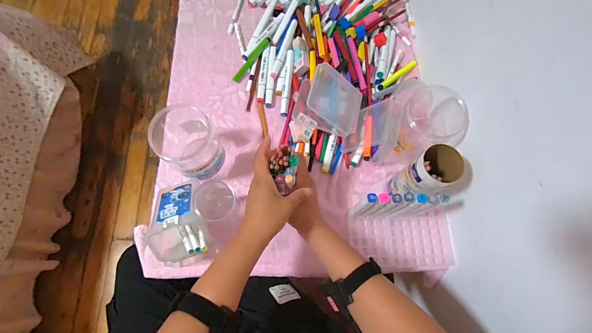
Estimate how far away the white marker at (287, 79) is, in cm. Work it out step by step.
Opposite edges: (291, 49), (283, 117)
Physical size across the view ≈ 15.0 cm
Size in the image = √((291 - 283)² + (117 - 49)²) = 68 px
Focal length ≈ 300 px
Depth = focal length × physical size / size in the image = 300 × 15.0 / 68 = 66.2 cm
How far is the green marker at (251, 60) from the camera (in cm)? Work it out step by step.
Opposite edges: (268, 38), (233, 81)
Physical size across the view ≈ 12.7 cm
Size in the image = √((268 - 233)² + (81 - 38)²) = 55 px
Depth = focal length × physical size / size in the image = 300 × 12.7 / 55 = 69.3 cm
